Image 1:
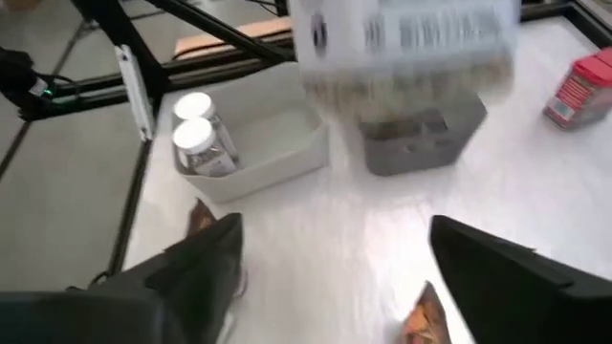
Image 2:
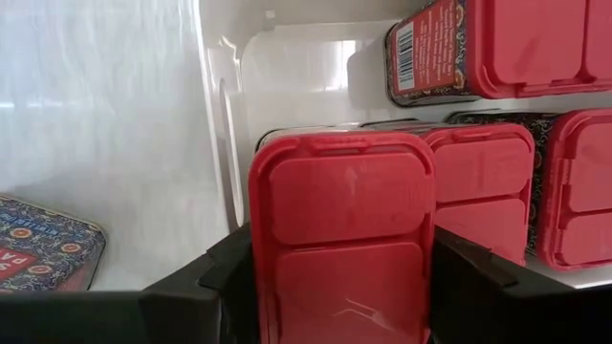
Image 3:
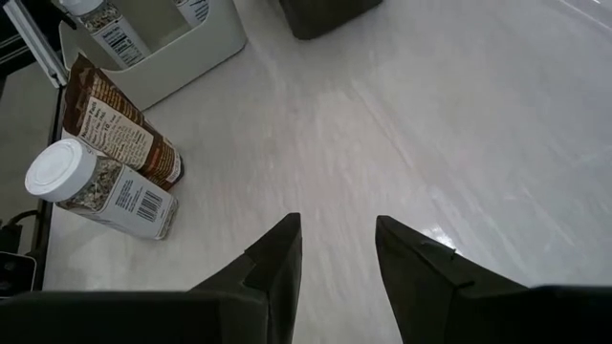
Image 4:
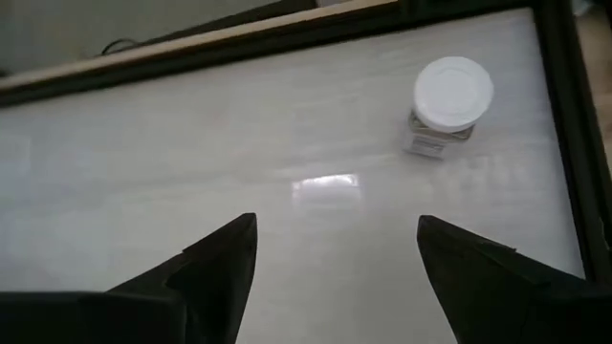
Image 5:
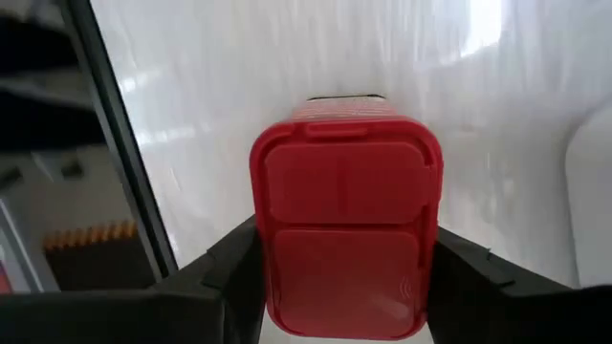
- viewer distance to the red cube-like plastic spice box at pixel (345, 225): 80mm
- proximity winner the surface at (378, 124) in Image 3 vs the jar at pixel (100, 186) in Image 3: the jar at pixel (100, 186) in Image 3
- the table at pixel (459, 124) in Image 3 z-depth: 268mm
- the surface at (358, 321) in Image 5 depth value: 87mm
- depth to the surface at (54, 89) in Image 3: 471mm
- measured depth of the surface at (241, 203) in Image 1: 418mm
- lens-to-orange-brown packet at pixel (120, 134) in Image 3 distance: 256mm
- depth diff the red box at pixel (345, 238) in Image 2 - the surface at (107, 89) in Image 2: -86mm
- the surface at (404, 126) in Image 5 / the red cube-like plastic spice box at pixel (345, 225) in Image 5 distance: 29mm
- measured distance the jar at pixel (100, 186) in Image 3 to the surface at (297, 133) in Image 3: 171mm
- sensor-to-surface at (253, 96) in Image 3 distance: 351mm
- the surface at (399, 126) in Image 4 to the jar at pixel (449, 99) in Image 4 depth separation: 114mm
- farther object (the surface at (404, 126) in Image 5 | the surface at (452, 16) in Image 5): the surface at (452, 16) in Image 5
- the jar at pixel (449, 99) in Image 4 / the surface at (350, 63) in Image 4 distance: 157mm
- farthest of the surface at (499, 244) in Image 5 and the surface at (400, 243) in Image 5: the surface at (499, 244) in Image 5
